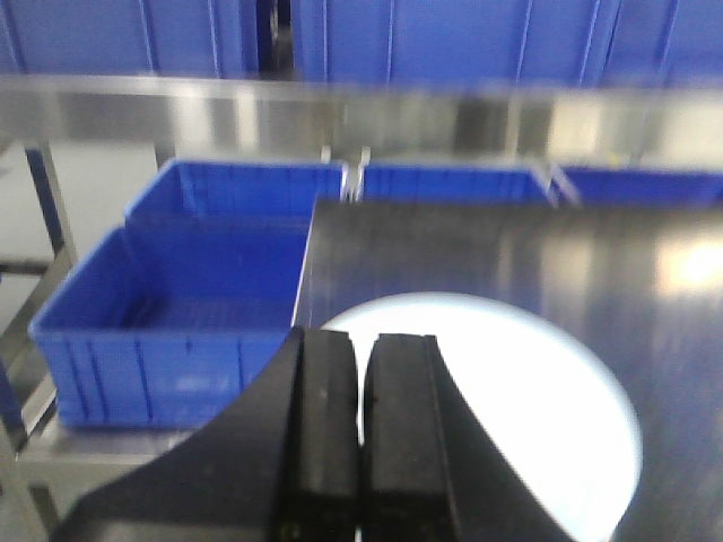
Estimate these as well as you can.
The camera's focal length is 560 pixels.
camera depth of pixel column 710, row 76: 58 centimetres
larger camera distance pixel column 258, row 45 or pixel column 132, row 353: pixel column 132, row 353
range offset pixel column 601, row 339 behind pixel column 566, row 409: 8 centimetres
pixel column 654, row 128 z distance from camera: 55 centimetres
real distance pixel column 132, row 353 to pixel column 654, row 128: 70 centimetres
pixel column 695, row 218 camera distance: 51 centimetres
